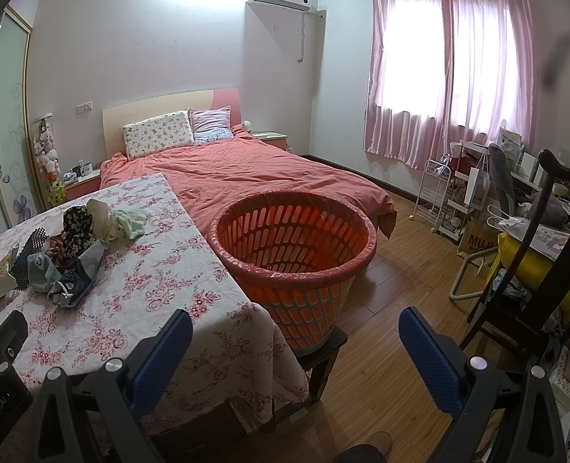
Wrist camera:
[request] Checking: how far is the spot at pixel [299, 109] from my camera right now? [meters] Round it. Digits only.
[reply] 3.11
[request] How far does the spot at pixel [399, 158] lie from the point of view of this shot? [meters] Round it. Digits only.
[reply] 2.35
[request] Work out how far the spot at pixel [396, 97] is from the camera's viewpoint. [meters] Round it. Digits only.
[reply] 2.13
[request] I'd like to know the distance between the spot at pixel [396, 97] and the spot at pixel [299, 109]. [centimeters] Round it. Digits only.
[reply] 139
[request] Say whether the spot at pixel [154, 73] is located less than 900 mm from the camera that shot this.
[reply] Nope
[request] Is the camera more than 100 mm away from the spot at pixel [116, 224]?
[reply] Yep
